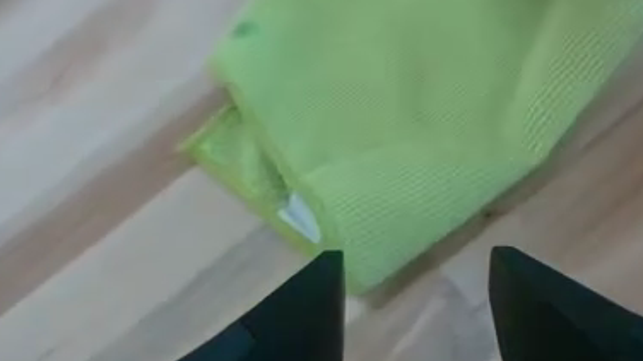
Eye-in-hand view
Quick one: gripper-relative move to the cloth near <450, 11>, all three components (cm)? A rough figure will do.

2 cm to the right, 4 cm up and 13 cm forward in the gripper frame.

